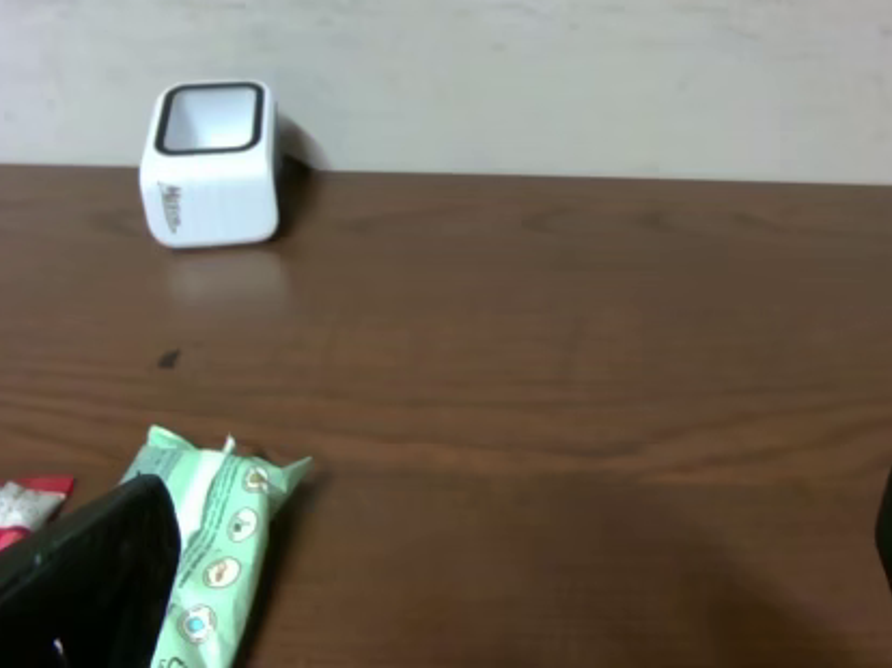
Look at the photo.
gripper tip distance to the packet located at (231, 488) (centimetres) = 20
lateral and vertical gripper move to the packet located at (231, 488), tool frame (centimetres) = 11 left, 11 down
